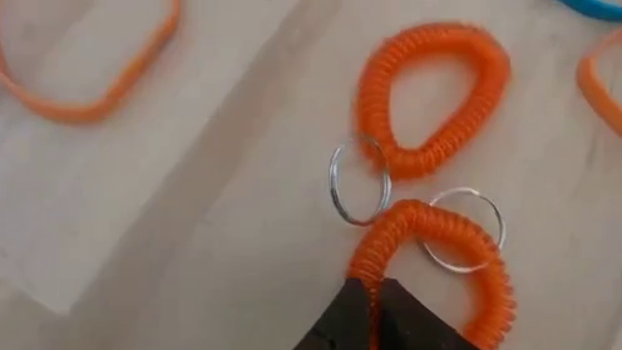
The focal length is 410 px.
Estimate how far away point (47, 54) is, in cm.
10.9
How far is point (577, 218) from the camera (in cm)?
12.5
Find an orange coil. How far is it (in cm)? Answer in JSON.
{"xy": [455, 39], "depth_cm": 12.5}
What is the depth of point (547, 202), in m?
0.124
